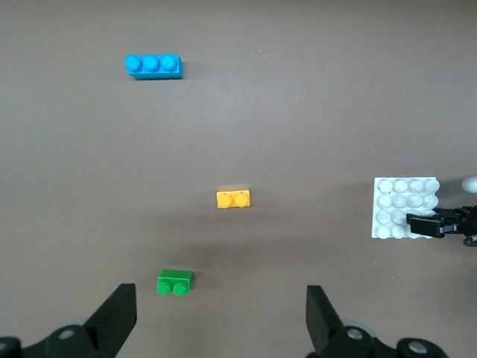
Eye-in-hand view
Counting only the direction the gripper points, the yellow block located at column 237, row 198 is ahead of the jaw tips by 37.8 cm.
In the pointing direction, the distance still to close between the jaws and the green brick located at column 176, row 281 is 38.6 cm.
For the fingers to line up with the yellow block located at column 237, row 198, the hand should shift 0.3 cm right.
The left/right gap between the gripper fingers and the green brick located at column 176, row 281 measures 11.7 cm left.
